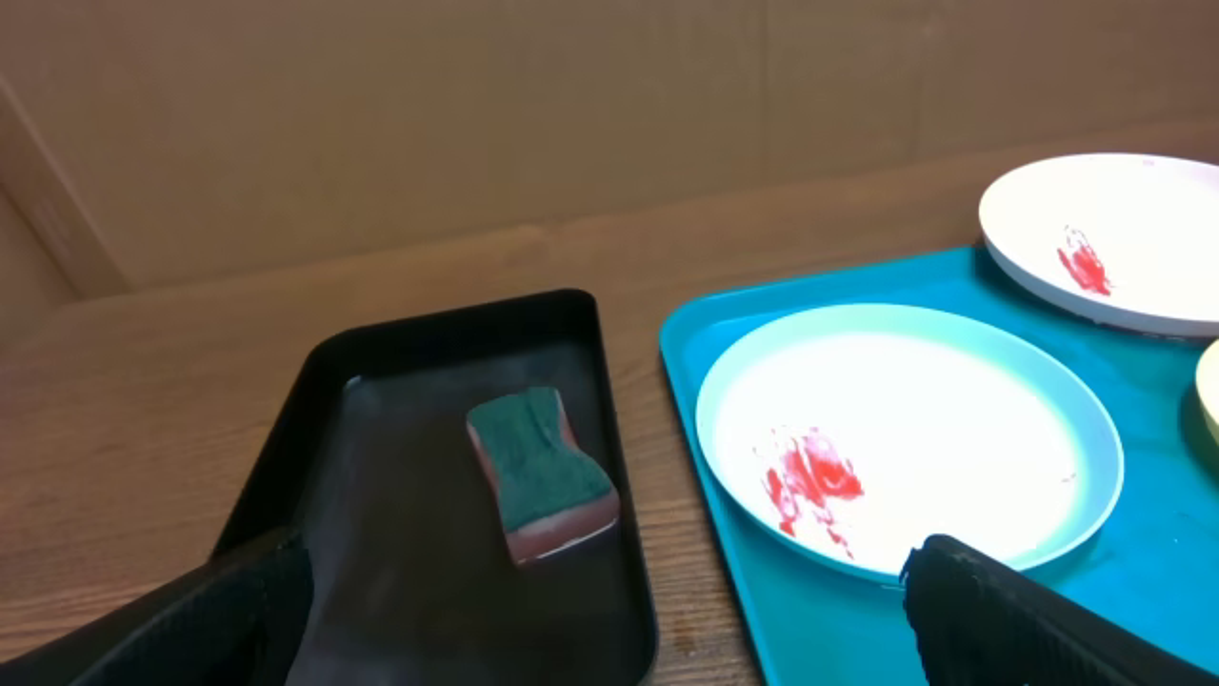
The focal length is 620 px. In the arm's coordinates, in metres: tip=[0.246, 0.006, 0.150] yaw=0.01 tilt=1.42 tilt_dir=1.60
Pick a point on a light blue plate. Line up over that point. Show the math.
Light blue plate: pixel (913, 441)
Where the gripper would land: below the picture
Gap right in the picture ≈ 0.132 m
Gap up in the picture ≈ 0.168 m
Picture right, in the arm's axes = (cos(yaw), sin(yaw)) = (cos(0.01), sin(0.01)) = (1.000, 0.010)
Picture up, in the arm's axes = (-sin(yaw), cos(yaw)) = (-0.010, 1.000)
Move = gap right × picture right + gap up × picture up = 0.132 × (1.000, 0.010) + 0.168 × (-0.010, 1.000) = (0.130, 0.169) m
Target = tip + move = (0.246, 0.006) + (0.130, 0.169) = (0.376, 0.175) m
Length of the move = √(0.130² + 0.169²) = 0.213 m
Already lined up (within 0.02 m)? 0.213 ≥ 0.02, so no
